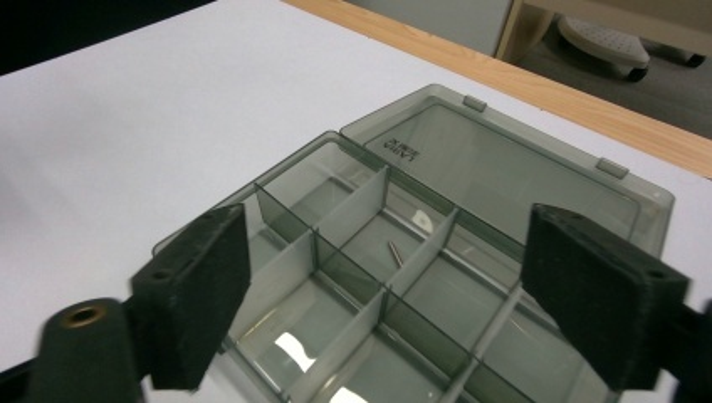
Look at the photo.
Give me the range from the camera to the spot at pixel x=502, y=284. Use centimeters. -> 21.6 centimeters
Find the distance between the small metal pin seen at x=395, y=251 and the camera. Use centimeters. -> 22.9 centimeters
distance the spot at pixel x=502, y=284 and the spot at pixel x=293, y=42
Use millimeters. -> 328 millimeters
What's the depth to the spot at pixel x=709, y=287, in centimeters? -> 21.9 centimeters
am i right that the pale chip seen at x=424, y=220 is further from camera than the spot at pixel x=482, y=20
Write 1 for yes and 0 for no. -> 0
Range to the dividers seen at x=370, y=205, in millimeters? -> 229 millimeters
